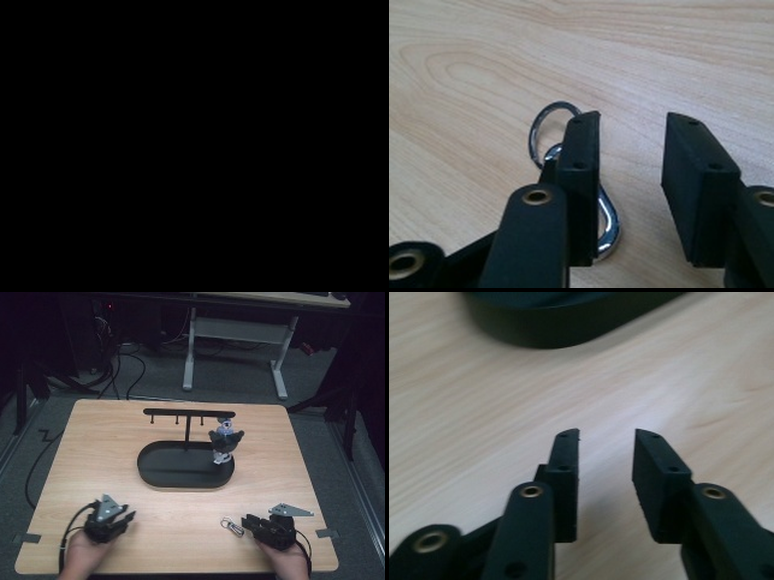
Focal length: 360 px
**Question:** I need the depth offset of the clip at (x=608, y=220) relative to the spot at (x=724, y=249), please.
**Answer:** 46 mm

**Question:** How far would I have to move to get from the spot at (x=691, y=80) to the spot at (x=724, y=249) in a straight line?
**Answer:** 86 mm

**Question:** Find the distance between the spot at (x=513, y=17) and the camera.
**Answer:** 212 mm

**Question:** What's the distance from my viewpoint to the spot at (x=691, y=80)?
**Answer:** 146 mm

